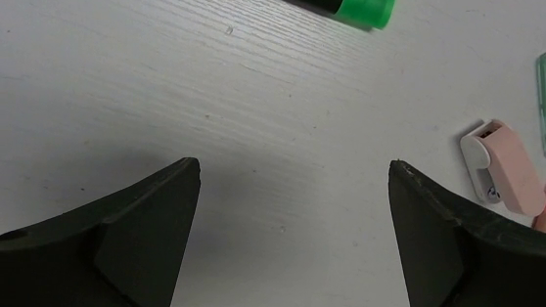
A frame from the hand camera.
Input: The green cap at pixel (367, 0): left or right of the hand?
Output: right
Input: How far forward, along the gripper's axis, is the green cap at pixel (367, 0) from the tips of the jaws?
Output: 11.2 cm
